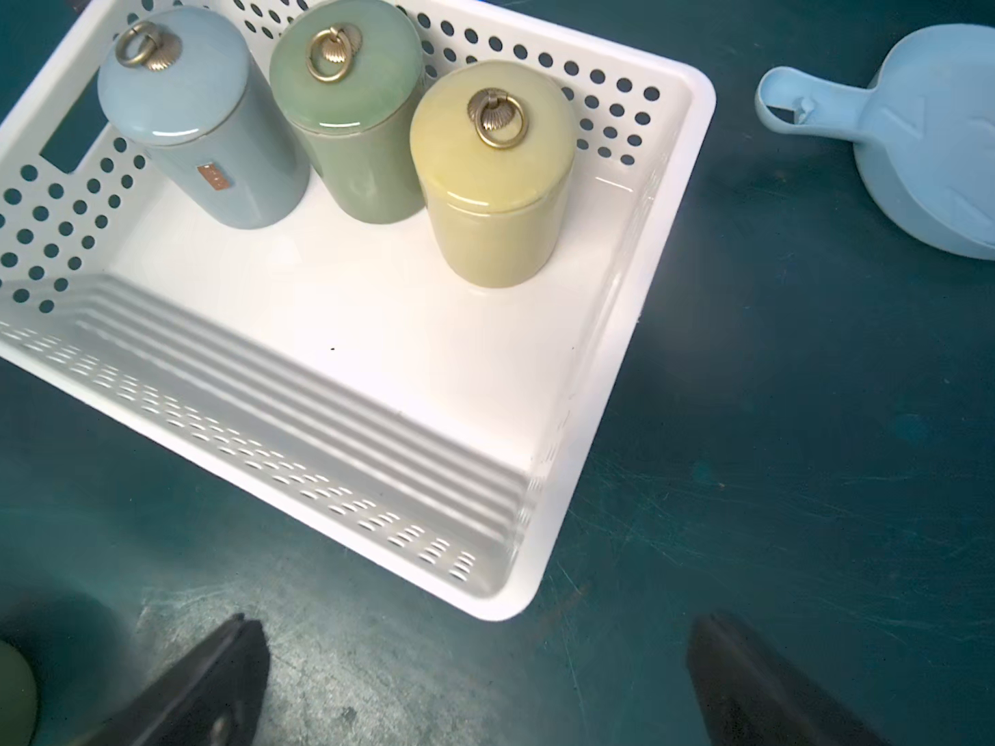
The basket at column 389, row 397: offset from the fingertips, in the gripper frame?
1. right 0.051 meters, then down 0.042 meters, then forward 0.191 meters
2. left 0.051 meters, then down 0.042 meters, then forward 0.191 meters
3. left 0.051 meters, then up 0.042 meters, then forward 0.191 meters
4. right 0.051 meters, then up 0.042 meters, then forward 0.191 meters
2. left 0.051 meters, then down 0.042 meters, then forward 0.191 meters
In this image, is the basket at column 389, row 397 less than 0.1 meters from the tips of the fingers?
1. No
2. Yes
1. No
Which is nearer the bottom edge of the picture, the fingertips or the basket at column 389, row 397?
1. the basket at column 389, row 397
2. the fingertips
2. the fingertips
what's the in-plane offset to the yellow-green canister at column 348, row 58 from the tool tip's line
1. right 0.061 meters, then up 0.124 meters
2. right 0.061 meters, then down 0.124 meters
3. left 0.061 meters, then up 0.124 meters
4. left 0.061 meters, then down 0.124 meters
3. left 0.061 meters, then up 0.124 meters
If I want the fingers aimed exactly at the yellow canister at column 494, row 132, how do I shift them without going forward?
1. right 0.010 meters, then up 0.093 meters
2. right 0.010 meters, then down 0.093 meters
1. right 0.010 meters, then up 0.093 meters
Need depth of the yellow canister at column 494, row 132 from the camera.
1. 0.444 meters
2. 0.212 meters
2. 0.212 meters
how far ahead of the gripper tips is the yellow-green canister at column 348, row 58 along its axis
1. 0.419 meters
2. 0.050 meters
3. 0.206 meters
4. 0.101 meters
3. 0.206 meters
